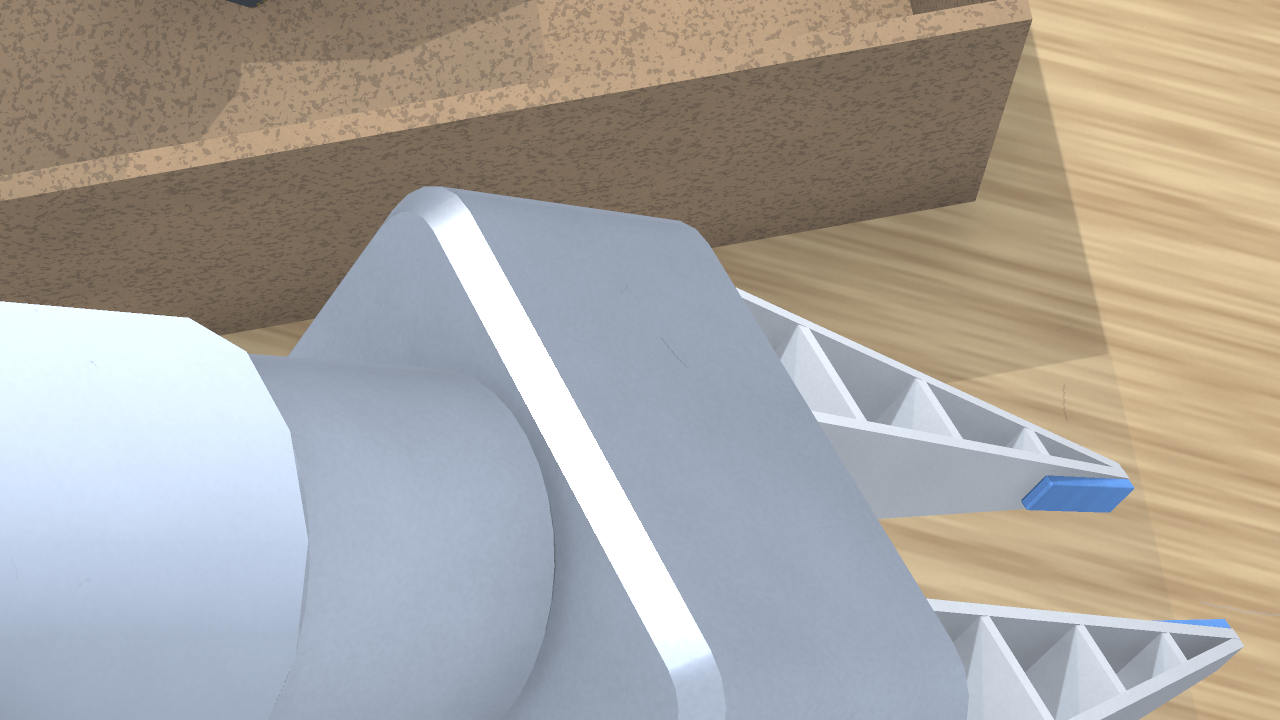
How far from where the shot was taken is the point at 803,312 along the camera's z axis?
25.20 inches

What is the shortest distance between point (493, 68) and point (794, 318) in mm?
270

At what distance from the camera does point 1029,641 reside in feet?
1.29

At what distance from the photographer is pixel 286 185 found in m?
0.55

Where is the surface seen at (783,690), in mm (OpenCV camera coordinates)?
(18, 41, 303)

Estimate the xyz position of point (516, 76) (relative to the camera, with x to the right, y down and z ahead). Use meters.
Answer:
(-0.033, -0.076, 0.657)

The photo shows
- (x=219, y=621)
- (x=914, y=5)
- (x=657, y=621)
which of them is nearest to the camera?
(x=219, y=621)

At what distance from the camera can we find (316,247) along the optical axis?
1.938ft

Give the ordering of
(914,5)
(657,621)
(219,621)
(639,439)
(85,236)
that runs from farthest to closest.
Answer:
(914,5)
(85,236)
(639,439)
(657,621)
(219,621)

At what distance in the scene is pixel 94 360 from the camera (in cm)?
27.1

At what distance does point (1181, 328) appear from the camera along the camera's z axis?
63.6 centimetres

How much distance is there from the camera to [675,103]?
0.54 metres

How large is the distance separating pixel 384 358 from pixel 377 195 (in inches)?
8.97

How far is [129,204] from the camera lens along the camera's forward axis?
54.2cm

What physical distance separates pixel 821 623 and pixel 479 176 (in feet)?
0.88

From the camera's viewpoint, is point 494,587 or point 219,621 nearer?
point 219,621

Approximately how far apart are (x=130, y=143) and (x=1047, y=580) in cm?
26.9

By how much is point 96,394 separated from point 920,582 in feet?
1.25

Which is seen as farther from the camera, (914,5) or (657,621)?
(914,5)

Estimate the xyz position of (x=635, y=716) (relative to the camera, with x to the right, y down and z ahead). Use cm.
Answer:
(-0.1, 4.4, 30.1)

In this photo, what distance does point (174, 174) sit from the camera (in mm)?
530

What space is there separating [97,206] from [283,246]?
58mm

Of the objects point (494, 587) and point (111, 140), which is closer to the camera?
point (494, 587)
